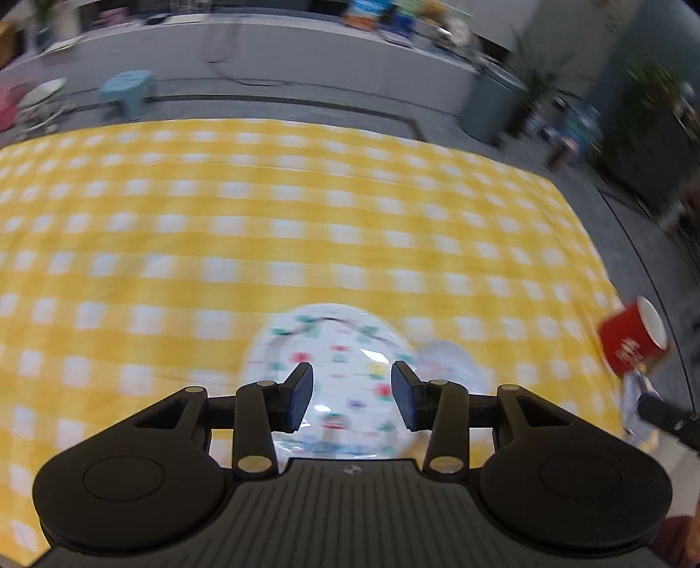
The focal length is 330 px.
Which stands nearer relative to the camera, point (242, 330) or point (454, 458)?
point (454, 458)

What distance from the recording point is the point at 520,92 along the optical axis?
3.997 feet

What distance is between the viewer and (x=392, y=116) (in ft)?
4.494

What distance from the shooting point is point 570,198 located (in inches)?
59.95

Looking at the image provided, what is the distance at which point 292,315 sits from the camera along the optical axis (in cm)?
27.0

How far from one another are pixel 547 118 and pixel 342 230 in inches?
93.59

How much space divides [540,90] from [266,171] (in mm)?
1982

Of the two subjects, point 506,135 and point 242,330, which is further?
point 506,135

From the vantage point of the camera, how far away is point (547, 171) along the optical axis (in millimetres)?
1608

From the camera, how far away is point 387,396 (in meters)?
0.259

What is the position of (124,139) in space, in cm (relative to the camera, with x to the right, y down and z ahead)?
(-32.2, -21.7, 34.4)

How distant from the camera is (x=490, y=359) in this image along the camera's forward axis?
31.2cm

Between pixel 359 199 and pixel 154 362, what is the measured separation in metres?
0.285

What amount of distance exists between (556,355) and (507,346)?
84 millimetres

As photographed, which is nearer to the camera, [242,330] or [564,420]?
[564,420]

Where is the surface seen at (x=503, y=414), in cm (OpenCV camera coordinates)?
(4.4, 3.5, 8.2)

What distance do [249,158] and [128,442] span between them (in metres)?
0.382

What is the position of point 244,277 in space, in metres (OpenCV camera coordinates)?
(-0.097, -0.013, 0.288)

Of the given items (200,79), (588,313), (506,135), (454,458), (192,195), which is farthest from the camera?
(506,135)

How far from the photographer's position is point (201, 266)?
28.1 centimetres

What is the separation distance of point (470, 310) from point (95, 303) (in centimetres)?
38.0

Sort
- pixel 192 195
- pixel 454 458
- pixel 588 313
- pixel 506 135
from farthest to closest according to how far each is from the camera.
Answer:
1. pixel 506 135
2. pixel 588 313
3. pixel 192 195
4. pixel 454 458

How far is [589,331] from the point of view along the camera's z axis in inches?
14.75
